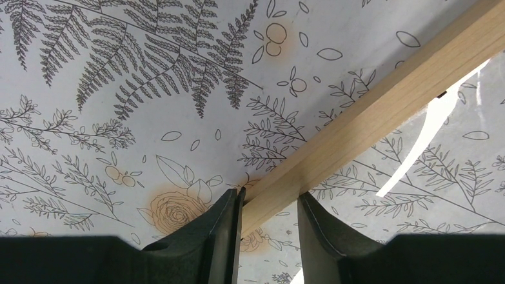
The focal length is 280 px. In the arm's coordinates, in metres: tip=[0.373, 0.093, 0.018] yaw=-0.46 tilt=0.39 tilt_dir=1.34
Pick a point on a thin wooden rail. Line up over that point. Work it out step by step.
Thin wooden rail: pixel (496, 20)
Spot straight below the gripper: (270, 192)
Error right in the picture: about 0.081 m
Error up in the picture: about 0.085 m
Picture right, in the arm's axes = (cos(yaw), sin(yaw)) = (cos(-0.46), sin(-0.46)) = (0.896, -0.444)
Picture up, in the arm's axes = (-sin(yaw), cos(yaw)) = (0.444, 0.896)
Move = error right * picture right + error up * picture up = 0.081 * (0.896, -0.444) + 0.085 * (0.444, 0.896) = (0.110, 0.040) m
Goal = tip + move = (0.373, 0.093) + (0.110, 0.040) = (0.483, 0.133) m
Length of the move = sqrt(0.110^2 + 0.040^2) = 0.117 m
Lined up before moving (within 0.02 m)? 0.117 >= 0.02, so no
